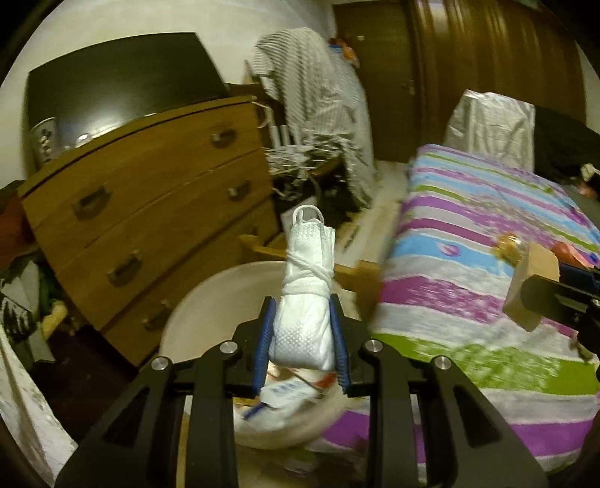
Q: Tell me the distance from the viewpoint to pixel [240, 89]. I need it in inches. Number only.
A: 40.0
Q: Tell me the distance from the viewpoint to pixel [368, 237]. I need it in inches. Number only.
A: 50.9
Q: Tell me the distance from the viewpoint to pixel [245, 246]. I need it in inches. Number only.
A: 16.0
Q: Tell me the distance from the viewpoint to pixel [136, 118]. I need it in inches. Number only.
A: 20.4
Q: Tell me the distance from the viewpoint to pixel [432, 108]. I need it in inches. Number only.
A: 60.2
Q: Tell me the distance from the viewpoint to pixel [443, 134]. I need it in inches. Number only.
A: 62.7
